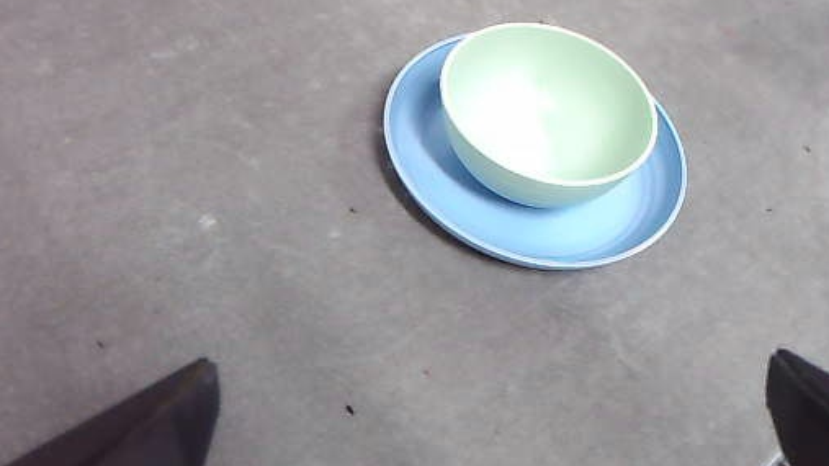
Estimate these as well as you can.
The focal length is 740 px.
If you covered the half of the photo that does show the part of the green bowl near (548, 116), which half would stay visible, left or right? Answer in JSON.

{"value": "left"}

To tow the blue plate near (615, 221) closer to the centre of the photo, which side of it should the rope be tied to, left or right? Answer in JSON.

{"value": "left"}

